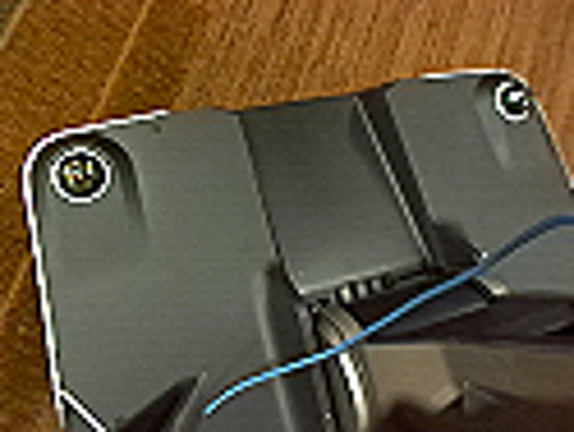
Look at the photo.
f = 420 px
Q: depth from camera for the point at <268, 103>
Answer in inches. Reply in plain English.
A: Approximately 30.5 inches.
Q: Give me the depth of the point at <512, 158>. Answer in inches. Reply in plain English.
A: Estimated at 22.1 inches.
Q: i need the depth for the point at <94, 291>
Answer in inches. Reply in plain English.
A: 14.8 inches or so.
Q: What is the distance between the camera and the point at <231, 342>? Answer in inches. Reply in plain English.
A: I'd estimate 15.2 inches.
